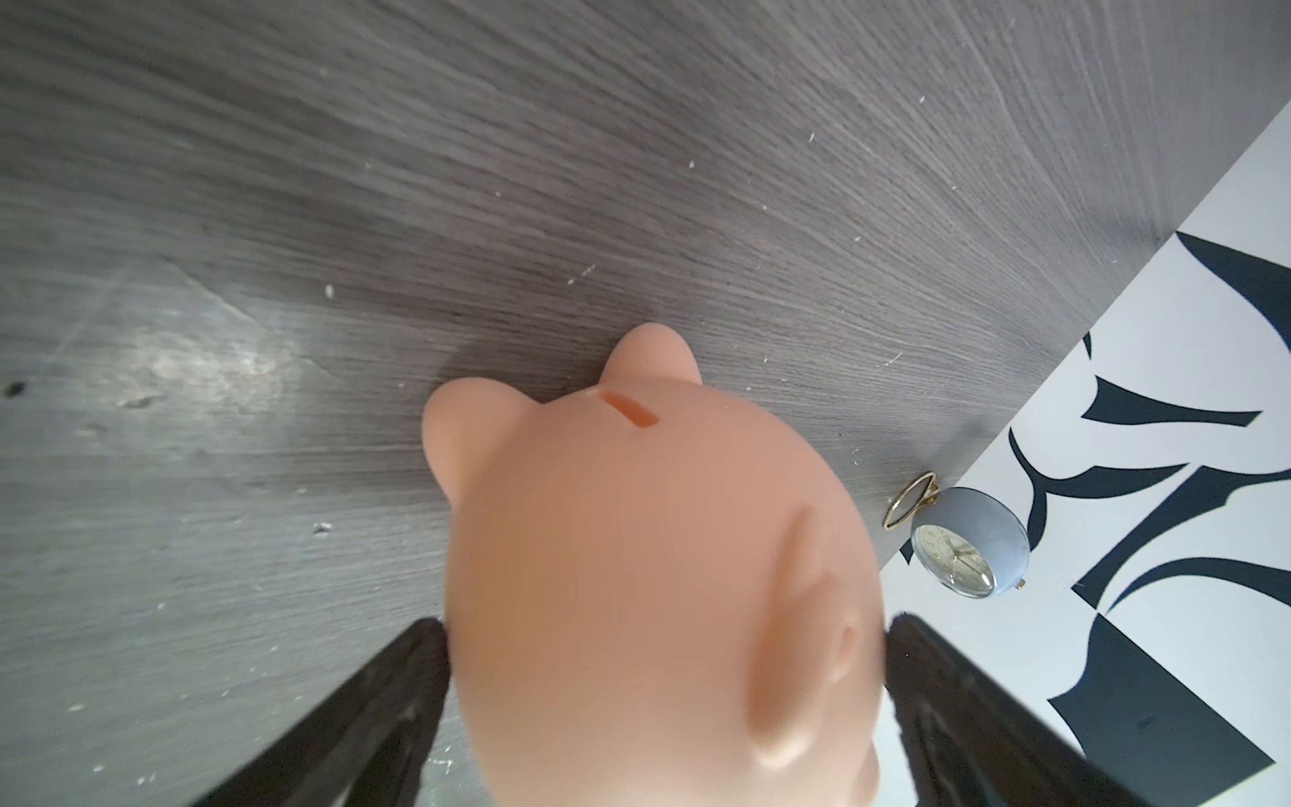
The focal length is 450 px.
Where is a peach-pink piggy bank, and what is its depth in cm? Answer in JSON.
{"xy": [666, 606], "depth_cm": 7.6}
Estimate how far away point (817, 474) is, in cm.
9.7
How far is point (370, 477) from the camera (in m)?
0.129
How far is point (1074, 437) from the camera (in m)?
0.507
